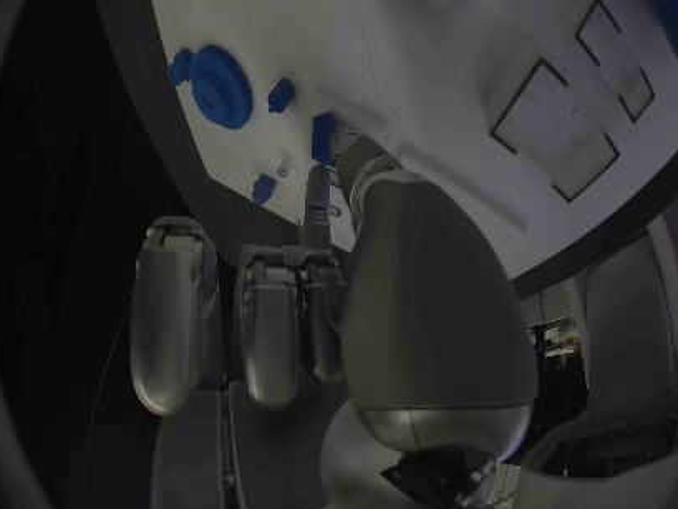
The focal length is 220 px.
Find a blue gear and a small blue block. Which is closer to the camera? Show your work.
Blue gear: at (222, 92), depth ≈ 14.3 cm
Small blue block: at (264, 188), depth ≈ 22.6 cm
Depths: 14.3 < 22.6
Answer: blue gear
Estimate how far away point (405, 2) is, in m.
0.08
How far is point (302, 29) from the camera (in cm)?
11.0
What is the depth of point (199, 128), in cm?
21.7
